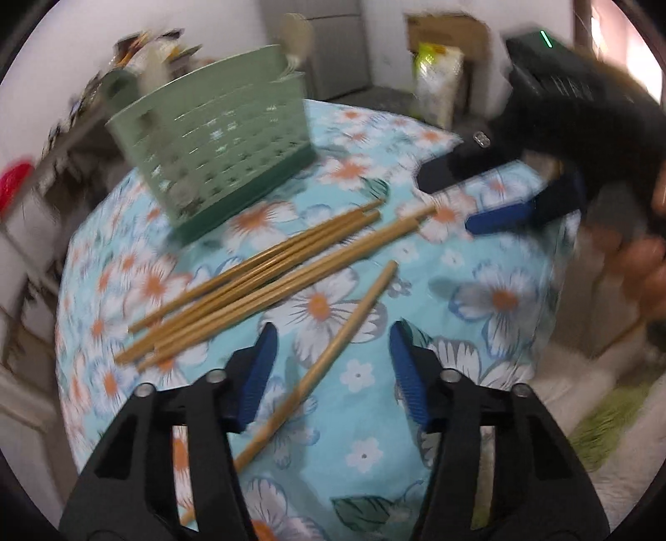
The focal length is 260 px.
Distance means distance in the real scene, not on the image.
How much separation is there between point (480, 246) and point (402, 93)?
2.20 meters

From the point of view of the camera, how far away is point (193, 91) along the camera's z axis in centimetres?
13.7

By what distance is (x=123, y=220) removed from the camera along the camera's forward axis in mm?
249

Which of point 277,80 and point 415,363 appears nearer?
point 415,363

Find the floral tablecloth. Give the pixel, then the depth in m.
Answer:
[458, 333], 0.130 m

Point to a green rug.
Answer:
(604,429)

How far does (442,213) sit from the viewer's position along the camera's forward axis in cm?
18.9

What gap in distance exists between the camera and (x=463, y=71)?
116.5cm

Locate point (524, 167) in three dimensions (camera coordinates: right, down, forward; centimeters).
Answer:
(21.4, -10.9, 21.3)

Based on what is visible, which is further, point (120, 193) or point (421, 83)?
point (421, 83)

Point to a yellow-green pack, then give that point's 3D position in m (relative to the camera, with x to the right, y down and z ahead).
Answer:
[437,83], at (0.572, -1.003, 1.067)

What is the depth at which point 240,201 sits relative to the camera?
0.736 feet

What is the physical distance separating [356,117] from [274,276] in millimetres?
264

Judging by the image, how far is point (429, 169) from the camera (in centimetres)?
11.2

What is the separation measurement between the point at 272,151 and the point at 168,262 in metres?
0.14

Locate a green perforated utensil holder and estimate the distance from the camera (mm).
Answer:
[217, 137], 177 mm

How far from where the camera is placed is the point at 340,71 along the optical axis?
1648mm

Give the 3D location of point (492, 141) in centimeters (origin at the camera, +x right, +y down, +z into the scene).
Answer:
(6.5, -5.1, 8.2)

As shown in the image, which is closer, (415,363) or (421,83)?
(415,363)

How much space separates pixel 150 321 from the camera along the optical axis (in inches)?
6.20

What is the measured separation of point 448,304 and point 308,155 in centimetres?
21.2
